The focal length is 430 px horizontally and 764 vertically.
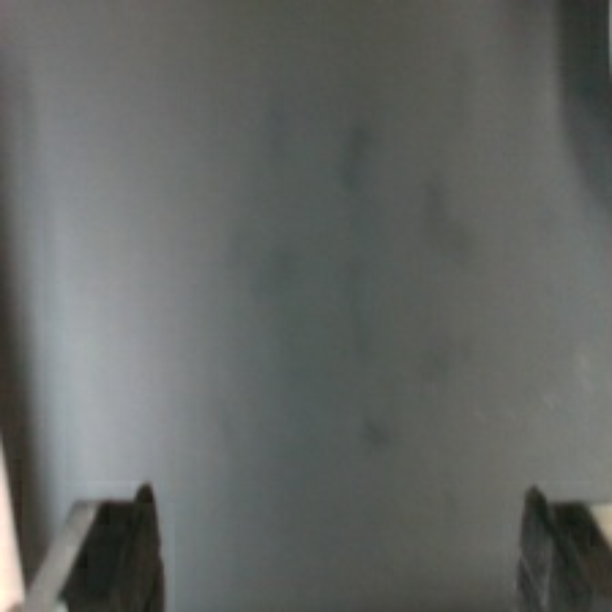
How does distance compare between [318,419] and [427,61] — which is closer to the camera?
[427,61]

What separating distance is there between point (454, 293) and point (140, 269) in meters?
0.123

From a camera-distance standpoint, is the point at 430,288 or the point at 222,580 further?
the point at 222,580

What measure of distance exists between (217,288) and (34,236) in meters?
0.071

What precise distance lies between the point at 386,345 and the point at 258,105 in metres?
0.072

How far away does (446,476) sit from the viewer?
7.18 inches

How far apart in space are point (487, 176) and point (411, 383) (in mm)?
54

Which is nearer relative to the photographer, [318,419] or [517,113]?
[517,113]

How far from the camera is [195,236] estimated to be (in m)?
0.166

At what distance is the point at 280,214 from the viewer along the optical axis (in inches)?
6.48

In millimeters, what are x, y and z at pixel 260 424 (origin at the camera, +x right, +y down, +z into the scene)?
(-21, 29, 179)

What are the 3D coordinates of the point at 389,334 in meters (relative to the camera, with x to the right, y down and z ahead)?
(0.032, 0.008, 0.172)

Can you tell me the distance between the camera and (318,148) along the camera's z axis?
16.0 centimetres

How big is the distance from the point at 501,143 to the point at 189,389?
0.132 metres

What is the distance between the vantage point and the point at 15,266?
16.9 cm

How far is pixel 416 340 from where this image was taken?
0.172 metres

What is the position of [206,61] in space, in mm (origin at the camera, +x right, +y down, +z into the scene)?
(-37, -49, 156)

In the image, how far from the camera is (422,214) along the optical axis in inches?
6.46

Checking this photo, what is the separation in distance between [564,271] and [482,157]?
4.2 cm

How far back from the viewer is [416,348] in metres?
0.173

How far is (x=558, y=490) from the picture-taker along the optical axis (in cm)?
18.3
